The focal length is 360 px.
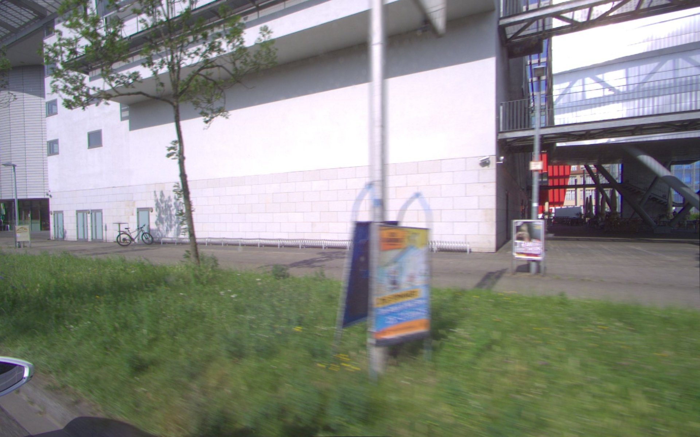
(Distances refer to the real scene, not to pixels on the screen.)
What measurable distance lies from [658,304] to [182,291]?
23.6ft

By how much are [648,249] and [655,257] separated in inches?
99.8

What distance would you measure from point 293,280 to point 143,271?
10.9ft

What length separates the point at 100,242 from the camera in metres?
20.9

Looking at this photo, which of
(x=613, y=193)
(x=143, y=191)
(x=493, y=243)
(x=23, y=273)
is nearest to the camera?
(x=23, y=273)

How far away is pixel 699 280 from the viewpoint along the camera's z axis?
24.6ft

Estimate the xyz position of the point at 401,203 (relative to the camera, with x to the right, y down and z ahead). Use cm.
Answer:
(205, -87, 1453)

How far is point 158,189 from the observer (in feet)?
71.7

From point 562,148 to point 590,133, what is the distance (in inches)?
134

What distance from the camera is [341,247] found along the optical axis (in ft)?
50.9

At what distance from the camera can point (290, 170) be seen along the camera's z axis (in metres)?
17.1

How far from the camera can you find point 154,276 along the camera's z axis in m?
6.98

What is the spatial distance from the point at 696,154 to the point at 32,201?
53601 mm

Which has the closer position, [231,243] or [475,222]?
[475,222]

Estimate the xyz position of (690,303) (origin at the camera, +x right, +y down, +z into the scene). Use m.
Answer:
(5.34, 1.18, 5.62)

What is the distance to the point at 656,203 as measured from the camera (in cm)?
3565

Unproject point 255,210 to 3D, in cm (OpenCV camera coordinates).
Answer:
(-482, -72, 1822)

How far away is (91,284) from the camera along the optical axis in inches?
228

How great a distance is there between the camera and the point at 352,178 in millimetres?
15548

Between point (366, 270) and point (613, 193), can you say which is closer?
point (366, 270)

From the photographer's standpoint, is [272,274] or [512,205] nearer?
[272,274]

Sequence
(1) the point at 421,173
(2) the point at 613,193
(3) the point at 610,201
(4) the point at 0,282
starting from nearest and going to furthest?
1. (4) the point at 0,282
2. (1) the point at 421,173
3. (2) the point at 613,193
4. (3) the point at 610,201

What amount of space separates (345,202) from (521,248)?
8.68 metres
